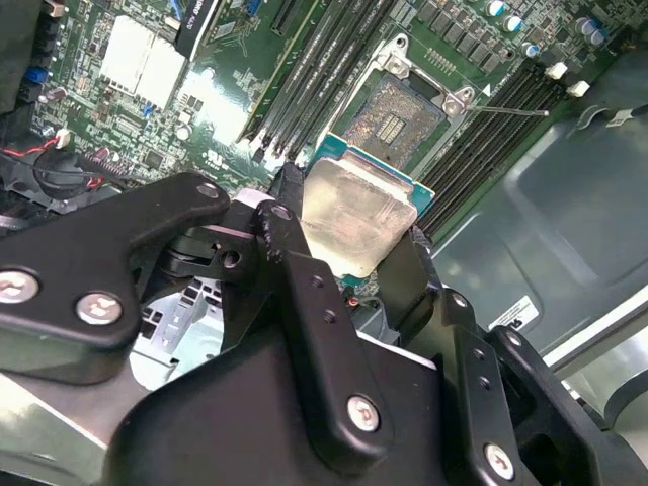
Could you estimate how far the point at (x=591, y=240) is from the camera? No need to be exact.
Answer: About 21 cm from the camera.
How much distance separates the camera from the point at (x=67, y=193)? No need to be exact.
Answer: About 29 cm from the camera.
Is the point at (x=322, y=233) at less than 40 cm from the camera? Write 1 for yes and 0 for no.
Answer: 1
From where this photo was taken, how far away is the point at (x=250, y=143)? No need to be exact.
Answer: The camera is 28 cm from the point at (x=250, y=143).
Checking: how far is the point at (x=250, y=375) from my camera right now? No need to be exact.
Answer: Somewhere near 7 cm.
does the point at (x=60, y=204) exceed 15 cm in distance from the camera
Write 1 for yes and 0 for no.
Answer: 1
